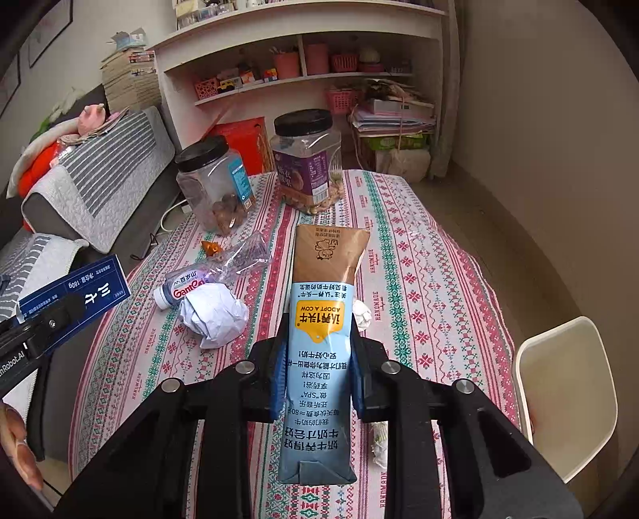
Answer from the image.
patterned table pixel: (419, 280)
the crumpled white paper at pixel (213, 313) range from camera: 237 mm
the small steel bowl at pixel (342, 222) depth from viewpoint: not in the image
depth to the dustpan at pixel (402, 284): not found
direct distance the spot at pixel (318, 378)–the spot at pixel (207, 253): 360 mm
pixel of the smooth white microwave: not in the image
